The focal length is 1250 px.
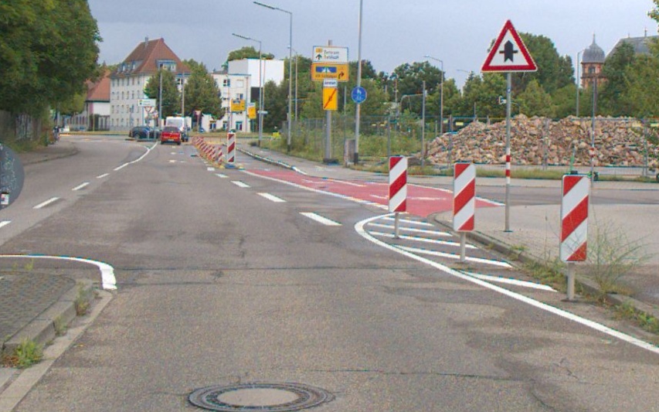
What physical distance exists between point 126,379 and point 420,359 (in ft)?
6.42

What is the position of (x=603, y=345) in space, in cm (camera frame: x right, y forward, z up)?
(199, 914, -96)

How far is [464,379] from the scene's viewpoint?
768cm

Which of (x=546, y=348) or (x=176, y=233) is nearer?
(x=546, y=348)

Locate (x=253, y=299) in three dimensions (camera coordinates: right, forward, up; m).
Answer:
(-0.69, 11.30, -0.80)

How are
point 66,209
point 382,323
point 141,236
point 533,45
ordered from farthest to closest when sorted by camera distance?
1. point 66,209
2. point 533,45
3. point 141,236
4. point 382,323

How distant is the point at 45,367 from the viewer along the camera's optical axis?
26.0 ft

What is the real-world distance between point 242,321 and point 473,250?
682 centimetres

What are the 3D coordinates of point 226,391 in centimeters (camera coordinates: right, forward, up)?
(-59, 727, -102)

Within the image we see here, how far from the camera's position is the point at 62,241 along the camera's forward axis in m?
16.2

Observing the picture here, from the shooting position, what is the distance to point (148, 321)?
387 inches

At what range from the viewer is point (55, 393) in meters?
7.11

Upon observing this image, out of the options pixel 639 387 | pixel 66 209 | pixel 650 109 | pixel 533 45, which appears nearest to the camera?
pixel 639 387

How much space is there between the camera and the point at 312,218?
21237mm

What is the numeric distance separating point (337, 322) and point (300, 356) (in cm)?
150

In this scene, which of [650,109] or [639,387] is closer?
[639,387]

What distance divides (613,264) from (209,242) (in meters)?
5.59

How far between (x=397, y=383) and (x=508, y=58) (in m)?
11.4

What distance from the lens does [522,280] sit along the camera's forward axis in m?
12.9

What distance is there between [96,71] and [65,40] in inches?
472

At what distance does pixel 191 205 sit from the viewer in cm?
2374

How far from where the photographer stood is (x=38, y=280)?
11174mm

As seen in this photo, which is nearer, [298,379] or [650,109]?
[298,379]
